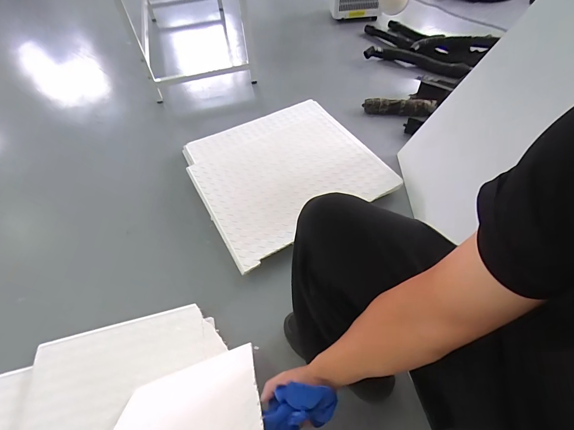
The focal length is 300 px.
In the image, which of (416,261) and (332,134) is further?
(332,134)

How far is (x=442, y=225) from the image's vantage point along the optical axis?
1230mm

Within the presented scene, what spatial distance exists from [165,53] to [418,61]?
1789mm

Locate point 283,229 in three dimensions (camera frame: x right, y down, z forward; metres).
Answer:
(-0.010, 0.044, 0.904)

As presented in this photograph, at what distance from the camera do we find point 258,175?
1041 mm

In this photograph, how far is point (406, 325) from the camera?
35.2cm

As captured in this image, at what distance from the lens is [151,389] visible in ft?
2.08

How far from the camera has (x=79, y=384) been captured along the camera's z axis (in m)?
0.70

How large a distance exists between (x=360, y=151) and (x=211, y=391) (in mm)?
851

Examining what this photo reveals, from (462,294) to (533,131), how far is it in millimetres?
1076

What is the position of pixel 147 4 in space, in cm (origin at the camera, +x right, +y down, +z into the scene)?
(-87.2, -131.7, 189.9)

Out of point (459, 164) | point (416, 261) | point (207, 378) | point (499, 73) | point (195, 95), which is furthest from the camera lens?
point (195, 95)

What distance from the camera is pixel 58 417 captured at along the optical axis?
67.4 centimetres

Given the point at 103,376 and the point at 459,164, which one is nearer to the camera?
the point at 103,376

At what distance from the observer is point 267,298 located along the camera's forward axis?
2.688ft

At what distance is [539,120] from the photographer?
39.76 inches

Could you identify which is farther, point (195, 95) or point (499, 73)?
point (195, 95)

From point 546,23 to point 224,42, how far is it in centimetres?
202.9

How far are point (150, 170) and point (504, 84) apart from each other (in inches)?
60.65

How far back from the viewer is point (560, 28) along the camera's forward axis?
0.82 meters

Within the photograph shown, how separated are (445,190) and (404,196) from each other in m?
0.26

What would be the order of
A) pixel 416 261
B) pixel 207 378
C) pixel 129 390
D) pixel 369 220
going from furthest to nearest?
pixel 129 390 → pixel 207 378 → pixel 369 220 → pixel 416 261

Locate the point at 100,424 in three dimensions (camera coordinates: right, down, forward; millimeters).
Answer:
(-407, 458, 661)
